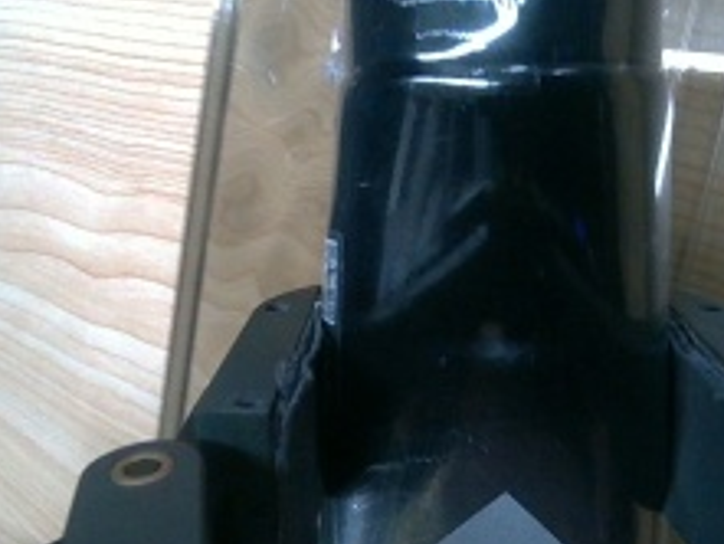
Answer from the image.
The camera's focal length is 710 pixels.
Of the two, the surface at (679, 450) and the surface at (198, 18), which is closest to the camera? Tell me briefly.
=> The surface at (679, 450), it seems.
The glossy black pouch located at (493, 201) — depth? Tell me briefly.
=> Maybe 76 mm.
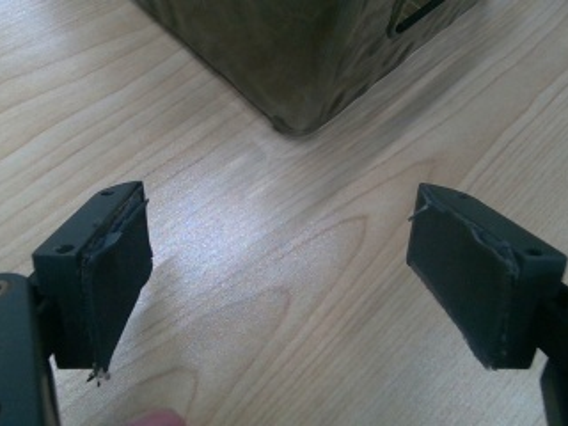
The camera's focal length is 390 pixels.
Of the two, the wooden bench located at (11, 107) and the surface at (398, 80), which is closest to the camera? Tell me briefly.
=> The wooden bench located at (11, 107), it seems.
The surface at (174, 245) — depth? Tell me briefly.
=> Maybe 127 mm.
